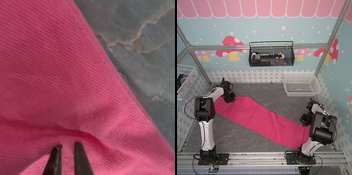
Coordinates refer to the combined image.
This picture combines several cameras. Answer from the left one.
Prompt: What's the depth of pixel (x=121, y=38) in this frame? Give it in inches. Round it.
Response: about 3 inches

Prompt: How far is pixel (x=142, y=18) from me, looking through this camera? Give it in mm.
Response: about 89 millimetres

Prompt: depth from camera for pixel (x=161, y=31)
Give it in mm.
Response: about 98 millimetres

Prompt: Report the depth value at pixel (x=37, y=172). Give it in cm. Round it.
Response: about 10 centimetres

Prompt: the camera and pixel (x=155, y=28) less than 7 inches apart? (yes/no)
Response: yes

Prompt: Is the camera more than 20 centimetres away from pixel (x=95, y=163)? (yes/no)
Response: no

